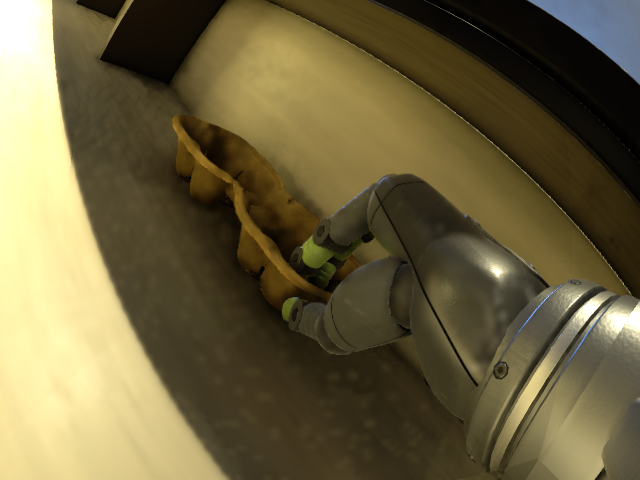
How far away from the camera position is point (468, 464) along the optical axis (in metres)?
0.197

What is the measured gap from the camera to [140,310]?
0.439 feet

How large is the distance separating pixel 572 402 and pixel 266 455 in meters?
0.122

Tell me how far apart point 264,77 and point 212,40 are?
0.146 meters

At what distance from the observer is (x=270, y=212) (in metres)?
0.254

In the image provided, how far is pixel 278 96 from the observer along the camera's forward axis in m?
0.336

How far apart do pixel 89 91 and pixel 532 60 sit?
1.203 ft

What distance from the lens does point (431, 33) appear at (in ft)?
0.470

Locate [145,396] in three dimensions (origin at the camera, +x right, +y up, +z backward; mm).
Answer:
(-69, -62, -104)

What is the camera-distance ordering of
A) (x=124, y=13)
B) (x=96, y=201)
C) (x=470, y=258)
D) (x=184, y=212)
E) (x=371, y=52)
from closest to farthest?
(x=470, y=258), (x=96, y=201), (x=184, y=212), (x=371, y=52), (x=124, y=13)

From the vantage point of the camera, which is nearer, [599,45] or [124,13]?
[124,13]

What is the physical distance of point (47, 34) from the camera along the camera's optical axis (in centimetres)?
26.8

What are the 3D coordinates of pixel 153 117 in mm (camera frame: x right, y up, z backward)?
(-185, 136, -308)

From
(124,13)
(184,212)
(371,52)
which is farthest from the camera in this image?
(124,13)

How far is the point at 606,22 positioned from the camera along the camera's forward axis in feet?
4.035

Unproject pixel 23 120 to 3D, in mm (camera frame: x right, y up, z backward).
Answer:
(-213, 86, -150)

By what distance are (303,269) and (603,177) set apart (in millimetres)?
170

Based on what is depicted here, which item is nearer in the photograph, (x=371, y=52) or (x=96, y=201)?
(x=96, y=201)

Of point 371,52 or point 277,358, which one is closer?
point 277,358

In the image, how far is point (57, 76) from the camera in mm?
221

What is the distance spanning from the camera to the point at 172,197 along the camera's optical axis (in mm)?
224

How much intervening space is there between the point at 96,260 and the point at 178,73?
420 mm

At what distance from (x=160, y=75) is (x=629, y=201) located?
561 mm
